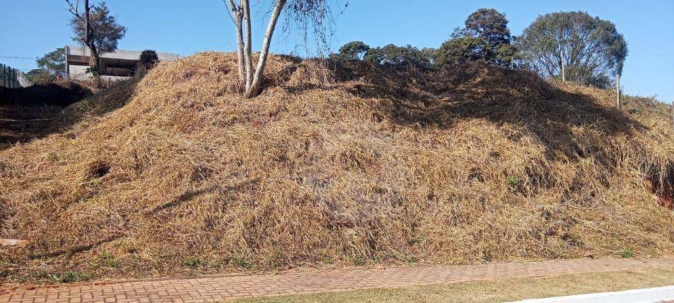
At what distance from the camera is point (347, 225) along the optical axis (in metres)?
8.68

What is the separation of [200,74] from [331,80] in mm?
3280

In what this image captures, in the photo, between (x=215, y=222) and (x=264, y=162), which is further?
(x=264, y=162)

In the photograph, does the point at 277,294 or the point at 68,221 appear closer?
the point at 277,294

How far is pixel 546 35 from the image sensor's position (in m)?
34.8

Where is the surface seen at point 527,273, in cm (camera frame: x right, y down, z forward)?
(271, 174, 755)

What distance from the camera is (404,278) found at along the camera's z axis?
6980 millimetres

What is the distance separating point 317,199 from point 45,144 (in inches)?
242

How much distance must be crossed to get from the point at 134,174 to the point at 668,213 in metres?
11.2

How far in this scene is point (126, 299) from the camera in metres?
5.37

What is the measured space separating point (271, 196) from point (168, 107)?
429 centimetres

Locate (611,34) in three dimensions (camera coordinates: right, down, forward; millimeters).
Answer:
(18730, -7963, 36188)

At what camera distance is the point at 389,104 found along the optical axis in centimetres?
1327

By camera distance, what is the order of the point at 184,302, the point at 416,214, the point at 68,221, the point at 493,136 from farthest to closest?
the point at 493,136, the point at 416,214, the point at 68,221, the point at 184,302

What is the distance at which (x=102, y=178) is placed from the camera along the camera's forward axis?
908 cm

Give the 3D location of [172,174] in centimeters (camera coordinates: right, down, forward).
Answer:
(-281, 40, 906)

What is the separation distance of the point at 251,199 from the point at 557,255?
525cm

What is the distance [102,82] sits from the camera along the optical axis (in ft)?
59.2

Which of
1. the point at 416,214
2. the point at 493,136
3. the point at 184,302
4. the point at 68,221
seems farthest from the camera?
the point at 493,136

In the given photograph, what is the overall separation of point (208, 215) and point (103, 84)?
468 inches

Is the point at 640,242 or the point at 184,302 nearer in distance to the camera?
the point at 184,302

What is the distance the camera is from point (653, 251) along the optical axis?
9.57 m

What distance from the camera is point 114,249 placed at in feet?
23.5
